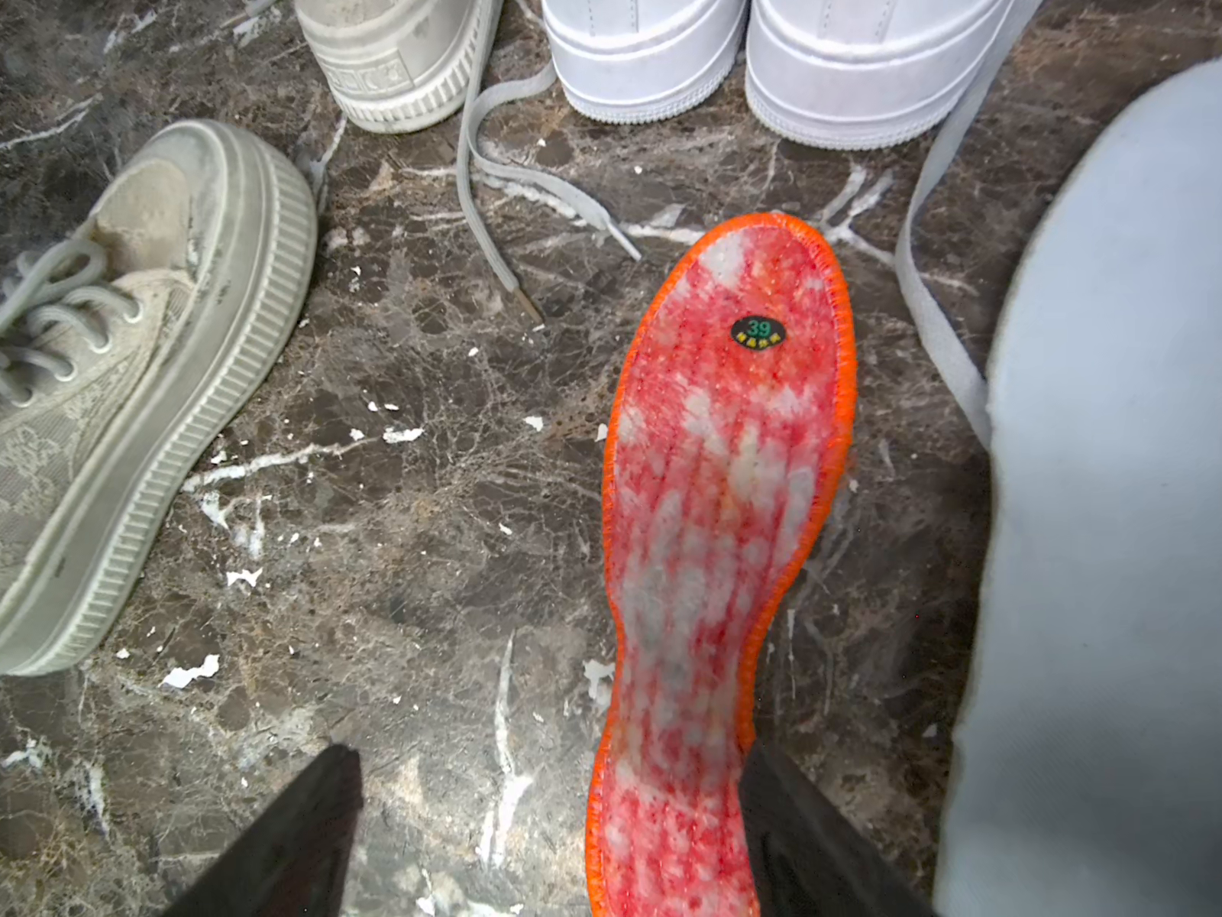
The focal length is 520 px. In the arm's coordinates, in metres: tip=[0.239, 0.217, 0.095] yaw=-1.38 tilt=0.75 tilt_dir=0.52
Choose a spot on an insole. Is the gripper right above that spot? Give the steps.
Insole: at (734, 399)
Spot straight below the gripper: (615, 701)
Gap right in the picture ≈ 0.042 m
Gap up in the picture ≈ 0.089 m
Picture right, in the arm's axes = (cos(yaw), sin(yaw)) = (cos(-1.38), sin(-1.38)) = (0.190, -0.982)
Picture up, in the arm's axes = (-sin(yaw), cos(yaw)) = (0.982, 0.190)
Move = gap right * picture right + gap up * picture up = 0.042 * (0.190, -0.982) + 0.089 * (0.982, 0.190) = (0.095, -0.024) m
New position = tip + move = (0.239, 0.217) + (0.095, -0.024) = (0.334, 0.193) m
Length of the move = sqrt(0.095^2 + (-0.024)^2) = 0.098 m
Lined up (within 0.02 m)? 0.098 >= 0.02, so no
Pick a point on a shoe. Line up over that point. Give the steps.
Shoe: at (861, 71)
Spot straight below the gripper: (615, 701)
Gap right in the picture ≈ 0.083 m
Gap up in the picture ≈ 0.171 m
Picture right, in the arm's axes = (cos(yaw), sin(yaw)) = (cos(-1.38), sin(-1.38)) = (0.190, -0.982)
Picture up, in the arm's axes = (-sin(yaw), cos(yaw)) = (0.982, 0.190)
Move = gap right * picture right + gap up * picture up = 0.083 * (0.190, -0.982) + 0.171 * (0.982, 0.190) = (0.184, -0.049) m
New position = tip + move = (0.239, 0.217) + (0.184, -0.049) = (0.423, 0.168) m
Length of the move = sqrt(0.184^2 + (-0.049)^2) = 0.190 m
Lined up already (within 0.02 m)? 0.190 >= 0.02, so no
